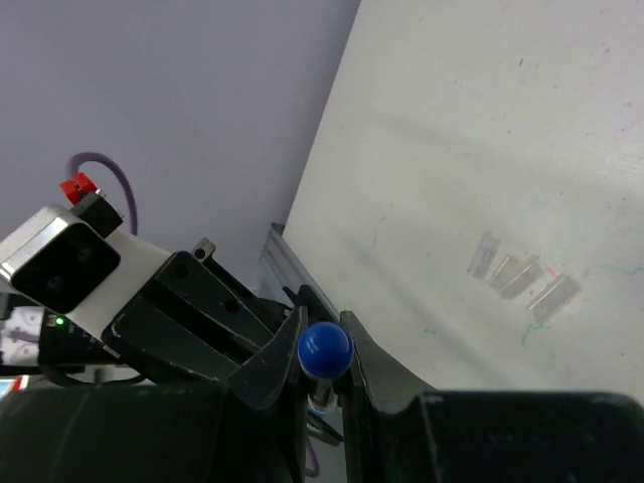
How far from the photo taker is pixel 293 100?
2.228ft

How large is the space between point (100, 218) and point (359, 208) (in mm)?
377

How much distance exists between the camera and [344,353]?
0.301 ft

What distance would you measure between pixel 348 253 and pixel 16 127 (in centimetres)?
48.7

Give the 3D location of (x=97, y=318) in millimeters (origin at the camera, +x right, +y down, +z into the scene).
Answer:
(-120, 36, 202)

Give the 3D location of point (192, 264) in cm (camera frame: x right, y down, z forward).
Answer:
(-7.2, 0.9, 20.8)

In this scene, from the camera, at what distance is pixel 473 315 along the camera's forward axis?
36.4cm

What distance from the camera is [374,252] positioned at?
500 millimetres

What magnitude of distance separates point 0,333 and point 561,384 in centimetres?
37.6

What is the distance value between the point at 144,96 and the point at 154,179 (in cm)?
13.0

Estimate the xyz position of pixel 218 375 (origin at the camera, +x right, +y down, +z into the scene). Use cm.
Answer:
(-5.3, 6.1, 18.9)

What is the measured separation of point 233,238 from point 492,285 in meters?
0.526

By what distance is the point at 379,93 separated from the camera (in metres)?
0.538

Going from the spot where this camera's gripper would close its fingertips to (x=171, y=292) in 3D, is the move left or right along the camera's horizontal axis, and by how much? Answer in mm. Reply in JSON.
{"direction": "left", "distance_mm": 79}

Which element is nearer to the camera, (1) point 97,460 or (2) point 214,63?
(1) point 97,460

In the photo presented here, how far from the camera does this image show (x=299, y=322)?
0.121m

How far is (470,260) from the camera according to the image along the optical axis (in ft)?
1.232

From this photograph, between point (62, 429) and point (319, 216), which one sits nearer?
point (62, 429)

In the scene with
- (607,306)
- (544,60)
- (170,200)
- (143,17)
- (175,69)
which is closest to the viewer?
(607,306)

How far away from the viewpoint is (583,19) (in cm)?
31.4

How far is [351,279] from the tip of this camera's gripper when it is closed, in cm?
38.6

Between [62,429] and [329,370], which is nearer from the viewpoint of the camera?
[62,429]

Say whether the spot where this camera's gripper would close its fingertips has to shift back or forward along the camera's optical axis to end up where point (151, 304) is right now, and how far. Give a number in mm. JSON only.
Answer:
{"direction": "forward", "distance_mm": 49}

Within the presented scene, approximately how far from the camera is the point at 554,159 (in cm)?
31.8

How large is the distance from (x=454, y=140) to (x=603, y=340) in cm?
23.4

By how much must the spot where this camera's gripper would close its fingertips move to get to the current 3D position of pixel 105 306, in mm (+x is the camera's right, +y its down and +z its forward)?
(-116, 13, 55)

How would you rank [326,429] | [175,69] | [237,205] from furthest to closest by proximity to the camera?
[237,205], [175,69], [326,429]
